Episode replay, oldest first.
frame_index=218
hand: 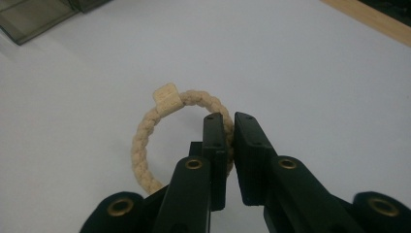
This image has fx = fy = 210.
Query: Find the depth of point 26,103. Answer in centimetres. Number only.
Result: 17.3
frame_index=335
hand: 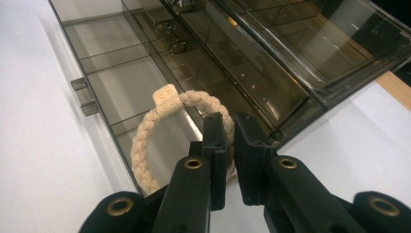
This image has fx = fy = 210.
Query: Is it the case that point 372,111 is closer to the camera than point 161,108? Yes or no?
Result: no
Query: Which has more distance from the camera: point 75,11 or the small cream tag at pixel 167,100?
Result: point 75,11
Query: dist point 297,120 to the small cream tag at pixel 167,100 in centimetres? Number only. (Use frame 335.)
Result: 6.2
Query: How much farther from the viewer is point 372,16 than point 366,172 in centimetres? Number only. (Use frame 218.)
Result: 14.3
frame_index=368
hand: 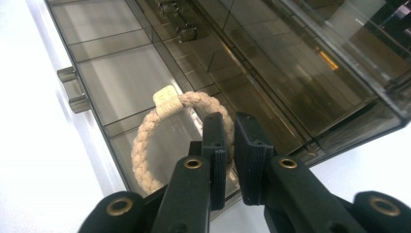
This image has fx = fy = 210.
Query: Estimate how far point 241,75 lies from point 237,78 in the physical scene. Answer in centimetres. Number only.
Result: 0.4
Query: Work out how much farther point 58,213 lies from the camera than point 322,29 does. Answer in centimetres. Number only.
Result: 4.0
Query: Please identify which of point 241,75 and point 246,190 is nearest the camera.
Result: point 246,190
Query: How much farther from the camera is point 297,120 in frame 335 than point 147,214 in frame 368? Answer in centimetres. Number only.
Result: 4.1
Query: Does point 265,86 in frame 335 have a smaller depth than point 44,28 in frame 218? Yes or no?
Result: yes
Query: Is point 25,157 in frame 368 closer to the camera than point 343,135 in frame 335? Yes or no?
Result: yes
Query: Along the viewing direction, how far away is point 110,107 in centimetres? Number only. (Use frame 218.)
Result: 18.1
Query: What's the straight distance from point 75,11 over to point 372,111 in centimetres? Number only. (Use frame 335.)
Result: 36.6
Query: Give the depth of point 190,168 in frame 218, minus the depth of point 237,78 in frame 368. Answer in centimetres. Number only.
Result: -5.3
